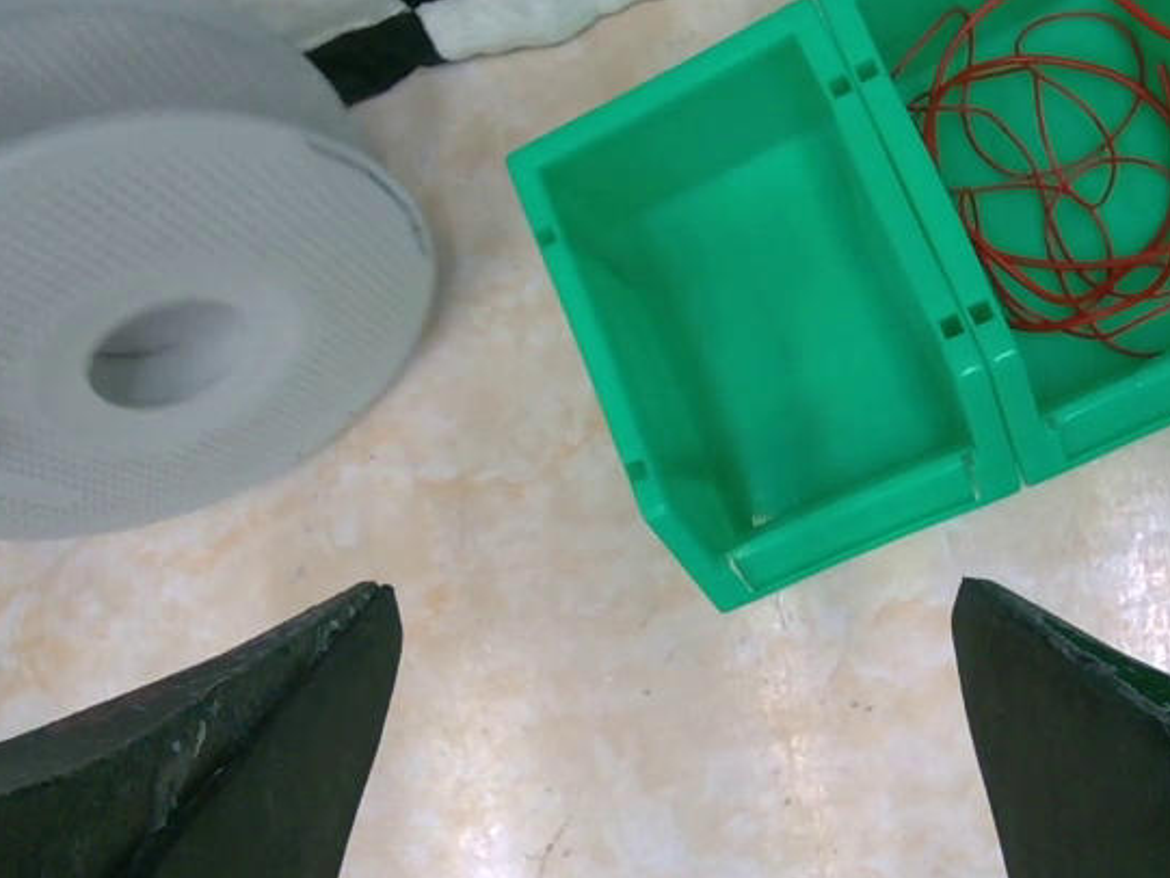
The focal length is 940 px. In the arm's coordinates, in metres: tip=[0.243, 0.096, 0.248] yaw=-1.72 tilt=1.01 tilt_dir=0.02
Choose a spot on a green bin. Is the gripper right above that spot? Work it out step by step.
Green bin: pixel (755, 357)
Spot straight below the gripper: (834, 586)
Error right in the image ≈ -0.029 m
Error up in the image ≈ 0.093 m
Image right, in the arm's axes = (cos(yaw), sin(yaw)) = (cos(-1.72), sin(-1.72)) = (-0.149, -0.989)
Image up, in the arm's axes = (-sin(yaw), cos(yaw)) = (0.989, -0.149)
Move = error right × image right + error up × image up = -0.029 × (-0.149, -0.989) + 0.093 × (0.989, -0.149) = (0.096, 0.015) m
New position = tip + move = (0.243, 0.096) + (0.096, 0.015) = (0.339, 0.111) m
Length of the move = √(0.096² + 0.015²) = 0.097 m
Lined up (within 0.02 m)? 0.097 ≥ 0.02, so no
